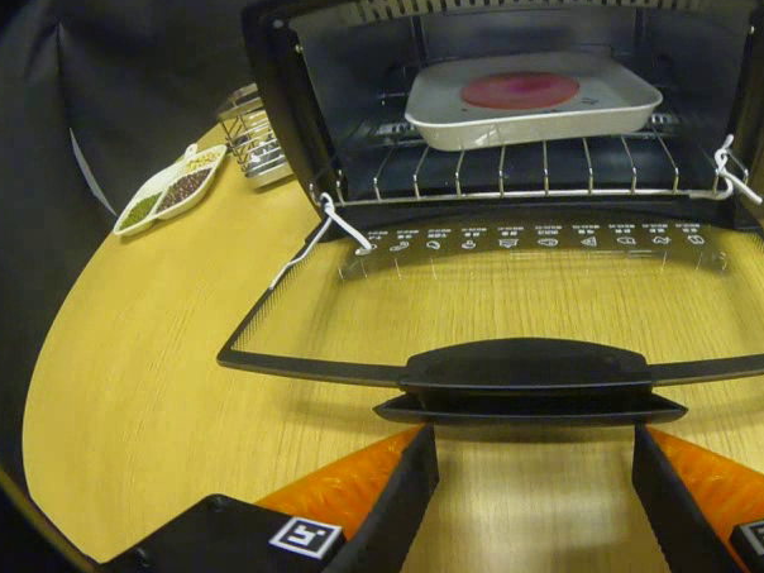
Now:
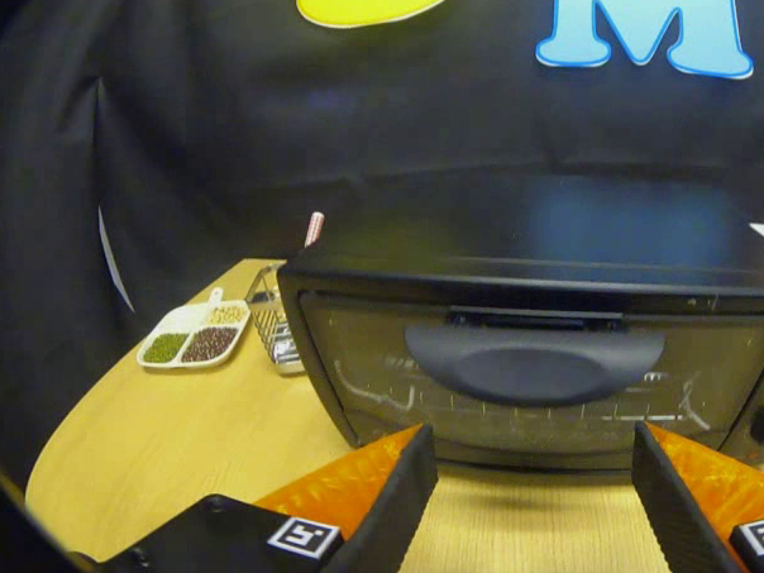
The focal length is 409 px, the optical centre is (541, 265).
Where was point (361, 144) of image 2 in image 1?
out of view
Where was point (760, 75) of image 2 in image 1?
out of view
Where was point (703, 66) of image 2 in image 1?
out of view
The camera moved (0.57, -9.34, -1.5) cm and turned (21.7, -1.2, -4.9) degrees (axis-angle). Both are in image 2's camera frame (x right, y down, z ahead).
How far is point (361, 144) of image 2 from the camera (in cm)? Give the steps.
Same point in image 1: out of view, so can't triangulate
Estimated depth ~ 59.9 cm
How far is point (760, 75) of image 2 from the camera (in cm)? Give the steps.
Same point in image 1: out of view, so can't triangulate
Estimated depth ~ 57.3 cm
